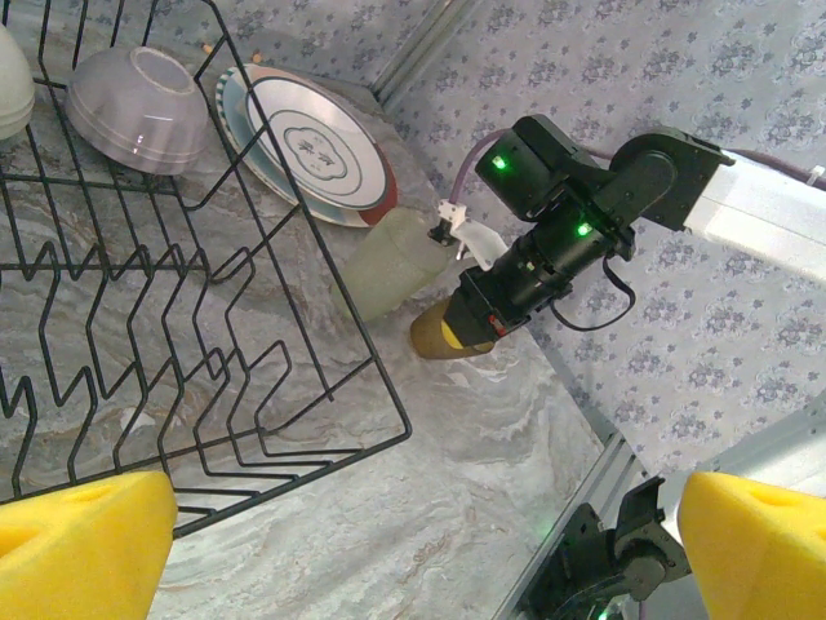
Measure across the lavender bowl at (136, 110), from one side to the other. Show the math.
Physical size: about 10.1 cm
Edges: (111, 159), (168, 56)
Apparent size = sqrt((168 - 111)^2 + (159 - 56)^2) = 118 px
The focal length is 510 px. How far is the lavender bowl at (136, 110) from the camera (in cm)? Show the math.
Distance = focal length * physical size / apparent size = 510 * 10.1 / 118 = 43.7 cm
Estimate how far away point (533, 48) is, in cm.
79.1
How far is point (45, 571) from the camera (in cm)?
6.4
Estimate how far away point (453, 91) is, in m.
0.883
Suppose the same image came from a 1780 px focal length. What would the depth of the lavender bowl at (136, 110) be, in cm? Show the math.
Distance = focal length * physical size / apparent size = 1780 * 10.1 / 118 = 152.4 cm
